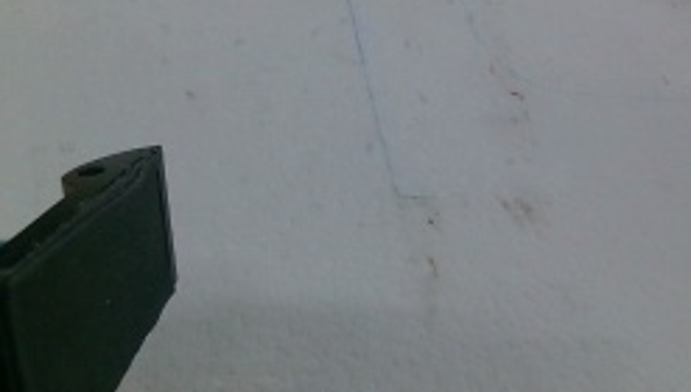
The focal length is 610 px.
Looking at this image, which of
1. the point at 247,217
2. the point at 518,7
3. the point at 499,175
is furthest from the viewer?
the point at 518,7

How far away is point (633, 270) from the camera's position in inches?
7.75

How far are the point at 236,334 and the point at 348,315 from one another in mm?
30

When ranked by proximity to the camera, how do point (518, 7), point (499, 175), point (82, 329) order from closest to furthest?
1. point (82, 329)
2. point (499, 175)
3. point (518, 7)

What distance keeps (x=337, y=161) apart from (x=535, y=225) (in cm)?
6.9

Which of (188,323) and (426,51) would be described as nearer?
(188,323)

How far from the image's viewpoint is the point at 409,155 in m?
0.204

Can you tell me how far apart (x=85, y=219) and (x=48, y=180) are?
0.115 meters

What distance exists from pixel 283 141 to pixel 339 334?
0.065 meters

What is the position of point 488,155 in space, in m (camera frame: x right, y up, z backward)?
(0.051, 0.014, -0.212)

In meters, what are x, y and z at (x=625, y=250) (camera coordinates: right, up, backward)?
(0.095, -0.018, -0.201)

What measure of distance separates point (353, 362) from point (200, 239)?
0.053 m

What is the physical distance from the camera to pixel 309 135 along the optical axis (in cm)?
19.9

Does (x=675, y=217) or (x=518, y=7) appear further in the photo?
(x=518, y=7)

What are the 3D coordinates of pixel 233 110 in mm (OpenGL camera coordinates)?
(-36, 28, -199)

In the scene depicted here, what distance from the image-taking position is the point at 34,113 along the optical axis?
18.2 centimetres

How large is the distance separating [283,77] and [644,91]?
0.159 meters

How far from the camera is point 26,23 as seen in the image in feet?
0.657

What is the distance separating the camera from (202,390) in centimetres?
14.9

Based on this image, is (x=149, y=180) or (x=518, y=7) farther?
(x=518, y=7)

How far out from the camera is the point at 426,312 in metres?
0.172

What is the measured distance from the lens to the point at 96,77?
0.638 ft

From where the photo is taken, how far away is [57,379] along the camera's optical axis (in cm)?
6.5
